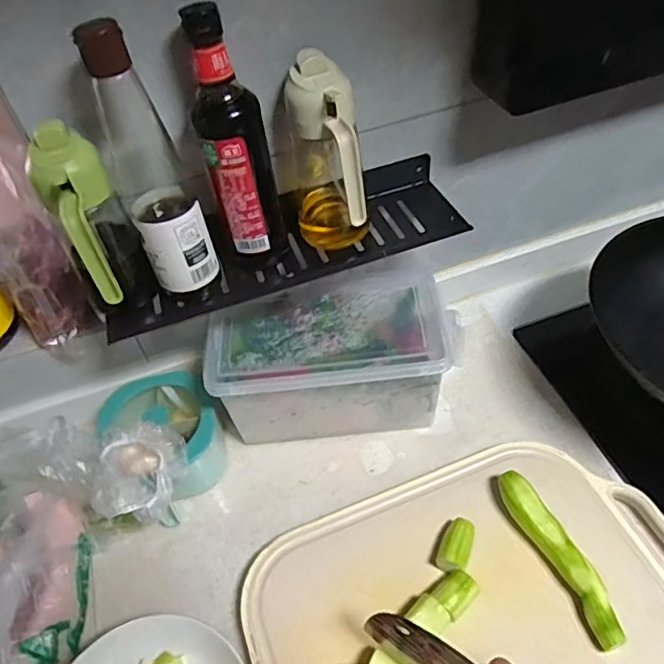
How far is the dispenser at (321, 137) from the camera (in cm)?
57.0
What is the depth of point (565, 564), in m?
0.564
